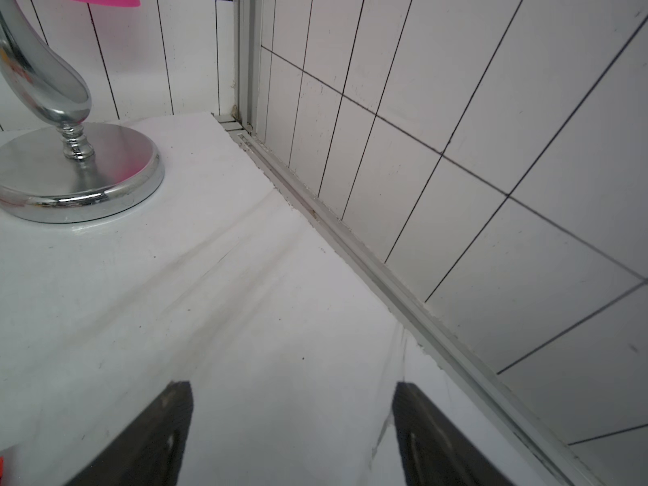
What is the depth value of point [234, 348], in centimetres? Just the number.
18.7
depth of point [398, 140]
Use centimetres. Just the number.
28.7
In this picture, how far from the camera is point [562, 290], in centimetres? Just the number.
21.6
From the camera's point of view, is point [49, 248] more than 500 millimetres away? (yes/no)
No
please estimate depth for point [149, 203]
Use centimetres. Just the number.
26.4
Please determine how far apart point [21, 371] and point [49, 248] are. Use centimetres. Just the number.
10.0
